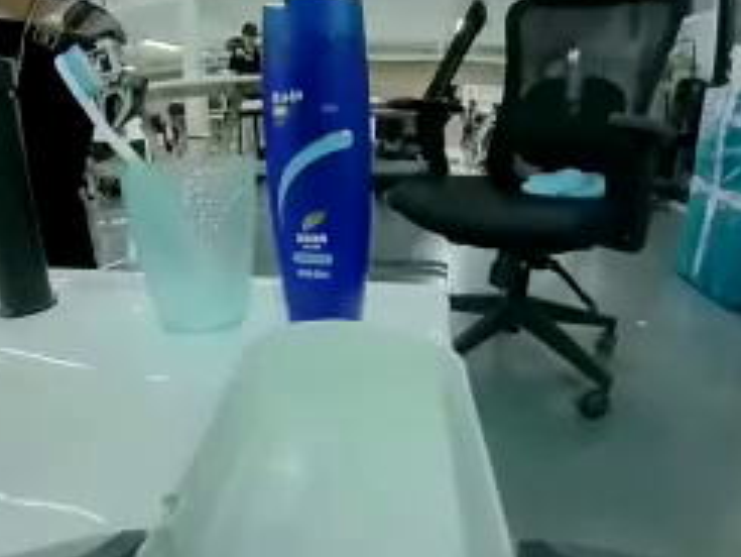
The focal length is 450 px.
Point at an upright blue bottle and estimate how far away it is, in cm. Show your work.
Location: (319, 158)
Endpoints: (269, 156), (372, 152)
Size in the image = √((372 - 269)² + (156 - 152)²) = 103 px
Real size ≈ 5.1 cm
Depth = focal length · real size / size in the image = 450 · 5.1 / 103 = 22.3 cm
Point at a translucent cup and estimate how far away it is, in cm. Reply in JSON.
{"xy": [189, 246], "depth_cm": 23.4}
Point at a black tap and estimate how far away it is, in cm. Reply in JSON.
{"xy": [4, 204], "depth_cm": 26.2}
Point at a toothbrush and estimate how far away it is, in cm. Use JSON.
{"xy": [83, 80], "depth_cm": 22.3}
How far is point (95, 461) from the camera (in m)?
0.18
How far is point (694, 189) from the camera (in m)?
1.74
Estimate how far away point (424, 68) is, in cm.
543.5
